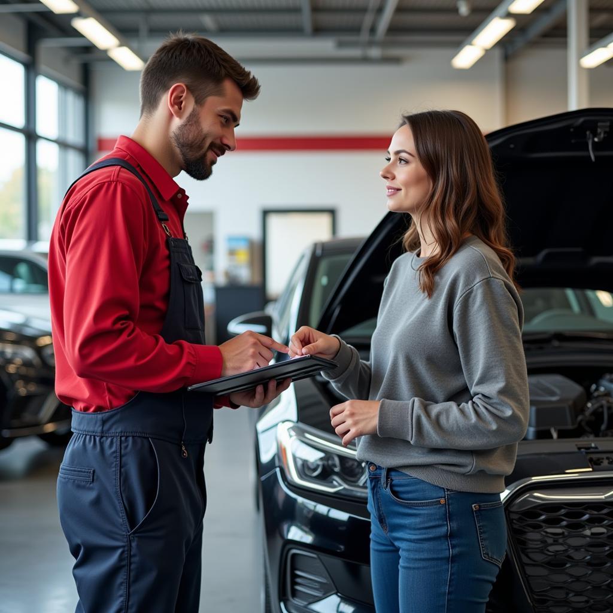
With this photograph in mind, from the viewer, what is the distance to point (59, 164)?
1112 cm

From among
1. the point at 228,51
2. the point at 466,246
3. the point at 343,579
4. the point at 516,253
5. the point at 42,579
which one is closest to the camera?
the point at 466,246

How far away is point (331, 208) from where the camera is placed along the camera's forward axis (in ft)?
38.0

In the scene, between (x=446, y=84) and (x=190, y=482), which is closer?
(x=190, y=482)

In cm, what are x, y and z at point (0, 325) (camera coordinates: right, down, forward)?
(-178, 11, 418)

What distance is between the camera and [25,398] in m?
4.04

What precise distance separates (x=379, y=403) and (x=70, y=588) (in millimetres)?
2074

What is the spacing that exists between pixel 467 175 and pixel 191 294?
56 centimetres

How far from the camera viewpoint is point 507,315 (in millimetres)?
1218

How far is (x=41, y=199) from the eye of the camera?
10375 mm

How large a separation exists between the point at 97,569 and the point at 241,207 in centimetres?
1057

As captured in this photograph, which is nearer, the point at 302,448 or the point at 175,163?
the point at 175,163

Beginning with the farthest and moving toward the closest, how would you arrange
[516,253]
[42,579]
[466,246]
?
[42,579]
[516,253]
[466,246]

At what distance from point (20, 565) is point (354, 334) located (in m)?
1.72

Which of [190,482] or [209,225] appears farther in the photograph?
[209,225]

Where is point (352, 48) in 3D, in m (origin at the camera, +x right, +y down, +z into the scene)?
(0.74, -4.11, 11.47)

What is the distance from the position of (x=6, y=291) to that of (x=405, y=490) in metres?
4.43

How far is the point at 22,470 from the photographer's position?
4.41 m

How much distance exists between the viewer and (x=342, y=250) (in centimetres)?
310

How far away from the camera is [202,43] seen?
4.58 ft

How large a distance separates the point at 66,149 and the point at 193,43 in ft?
34.7

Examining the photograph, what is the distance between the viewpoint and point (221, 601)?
2645 mm

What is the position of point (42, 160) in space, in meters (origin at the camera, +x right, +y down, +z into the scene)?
(-3.81, -2.11, 10.41)
